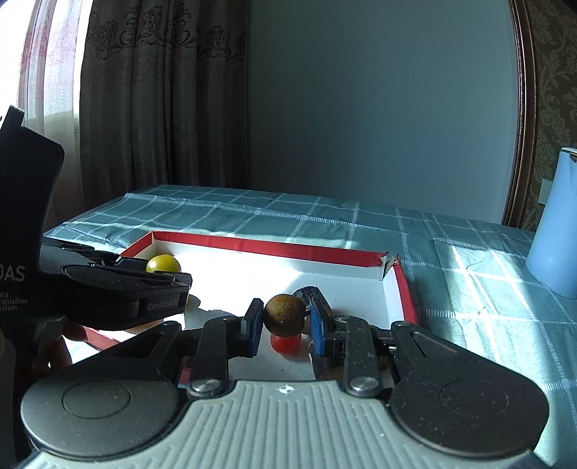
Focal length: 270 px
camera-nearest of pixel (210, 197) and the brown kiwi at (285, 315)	The brown kiwi at (285, 315).
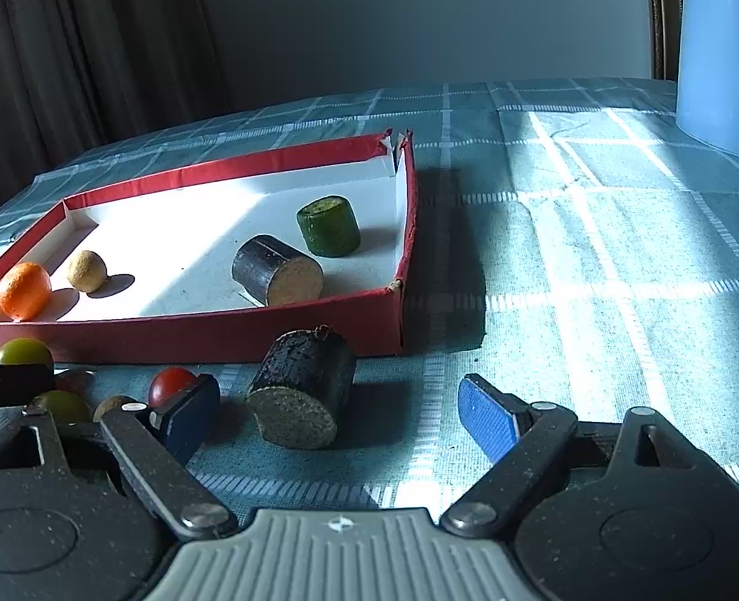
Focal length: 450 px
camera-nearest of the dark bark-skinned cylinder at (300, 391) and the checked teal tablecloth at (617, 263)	The dark bark-skinned cylinder.
